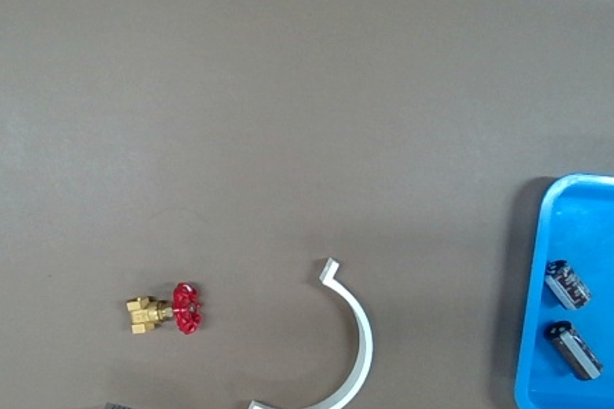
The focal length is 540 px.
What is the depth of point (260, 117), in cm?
55.4
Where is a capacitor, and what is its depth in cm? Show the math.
Location: (570, 285)
Edge pixels: (549, 263), (582, 306)
Apparent size = sqrt((582 - 549)^2 + (306 - 263)^2) = 54 px
Physical size: about 5.6 cm
Distance from the camera = focal length * physical size / apparent size = 540 * 5.6 / 54 = 56.0 cm
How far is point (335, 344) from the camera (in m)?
0.579
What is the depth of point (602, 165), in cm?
56.5
